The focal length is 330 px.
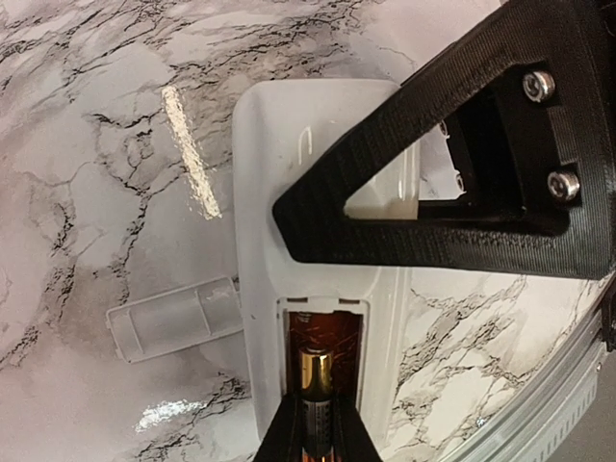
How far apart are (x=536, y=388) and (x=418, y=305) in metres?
0.151

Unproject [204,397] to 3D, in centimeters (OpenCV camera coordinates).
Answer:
(-4.7, 6.9, 12.4)

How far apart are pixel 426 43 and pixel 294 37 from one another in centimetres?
8.4

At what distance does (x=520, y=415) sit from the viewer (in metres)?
0.189

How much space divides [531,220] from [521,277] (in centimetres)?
15.0

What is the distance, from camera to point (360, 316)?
0.086m

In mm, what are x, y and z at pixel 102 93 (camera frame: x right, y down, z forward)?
(-92, -63, 111)

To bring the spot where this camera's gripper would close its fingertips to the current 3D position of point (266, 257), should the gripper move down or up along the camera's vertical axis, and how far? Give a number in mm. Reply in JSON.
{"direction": "up", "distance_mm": 48}

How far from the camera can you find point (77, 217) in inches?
4.29

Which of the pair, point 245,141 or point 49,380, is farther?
point 49,380

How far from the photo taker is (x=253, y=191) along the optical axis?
79 millimetres

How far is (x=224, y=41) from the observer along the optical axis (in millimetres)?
128

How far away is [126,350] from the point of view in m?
0.114

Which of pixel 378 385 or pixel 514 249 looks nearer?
pixel 514 249

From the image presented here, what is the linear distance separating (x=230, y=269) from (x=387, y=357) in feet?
0.237

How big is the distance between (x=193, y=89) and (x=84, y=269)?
0.089 m

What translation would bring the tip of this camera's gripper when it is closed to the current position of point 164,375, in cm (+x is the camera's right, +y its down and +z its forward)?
(-6.4, 0.5, 2.6)

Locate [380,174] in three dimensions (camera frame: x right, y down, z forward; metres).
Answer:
(0.015, -0.014, 0.072)

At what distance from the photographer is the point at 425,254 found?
6.7 centimetres

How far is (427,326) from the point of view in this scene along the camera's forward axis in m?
0.158

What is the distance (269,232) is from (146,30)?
0.401ft

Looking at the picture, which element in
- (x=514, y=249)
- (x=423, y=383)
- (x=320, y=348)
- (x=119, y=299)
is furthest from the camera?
(x=423, y=383)

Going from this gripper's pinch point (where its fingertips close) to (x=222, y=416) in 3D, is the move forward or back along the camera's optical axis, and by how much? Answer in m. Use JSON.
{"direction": "forward", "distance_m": 0.033}

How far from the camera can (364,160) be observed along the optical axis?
0.064 meters

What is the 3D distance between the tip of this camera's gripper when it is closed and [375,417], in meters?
0.020

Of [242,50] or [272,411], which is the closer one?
[272,411]

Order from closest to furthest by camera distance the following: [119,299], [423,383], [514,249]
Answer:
[514,249] < [119,299] < [423,383]
